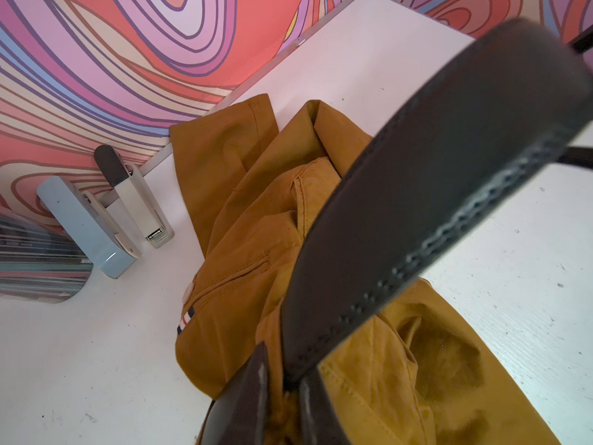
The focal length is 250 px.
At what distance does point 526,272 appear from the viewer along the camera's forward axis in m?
0.332

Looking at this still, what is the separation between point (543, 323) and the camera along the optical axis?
12.23 inches

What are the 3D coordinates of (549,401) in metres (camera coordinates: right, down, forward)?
(0.266, 0.177, 0.284)

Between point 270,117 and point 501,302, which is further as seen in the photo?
point 270,117

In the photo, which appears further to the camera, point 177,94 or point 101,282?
point 177,94

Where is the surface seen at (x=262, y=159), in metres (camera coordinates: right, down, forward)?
(-0.047, -0.081, 0.337)

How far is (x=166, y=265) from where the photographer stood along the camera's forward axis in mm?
333

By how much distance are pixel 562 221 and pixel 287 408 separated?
1.493 ft

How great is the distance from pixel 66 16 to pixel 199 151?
0.198 meters

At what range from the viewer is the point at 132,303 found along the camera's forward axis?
0.315 m

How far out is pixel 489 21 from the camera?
51.1 centimetres

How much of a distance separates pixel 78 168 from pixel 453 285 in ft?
1.744

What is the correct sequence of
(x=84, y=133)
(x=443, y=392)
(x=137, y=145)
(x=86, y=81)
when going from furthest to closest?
(x=137, y=145) > (x=84, y=133) > (x=86, y=81) > (x=443, y=392)

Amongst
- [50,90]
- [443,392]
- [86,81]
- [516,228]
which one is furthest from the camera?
[516,228]

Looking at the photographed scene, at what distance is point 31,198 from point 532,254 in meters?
0.662

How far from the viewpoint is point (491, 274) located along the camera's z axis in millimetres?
332

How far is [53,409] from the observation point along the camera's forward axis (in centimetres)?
27.3

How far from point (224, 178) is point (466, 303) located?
35.9cm

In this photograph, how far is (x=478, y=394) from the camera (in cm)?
25.2

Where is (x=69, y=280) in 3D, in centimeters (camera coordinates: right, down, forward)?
(-29.0, 6.9, 29.9)

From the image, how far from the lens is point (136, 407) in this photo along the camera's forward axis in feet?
0.902

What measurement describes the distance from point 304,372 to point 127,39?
41.0 centimetres

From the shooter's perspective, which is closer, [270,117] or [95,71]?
[95,71]
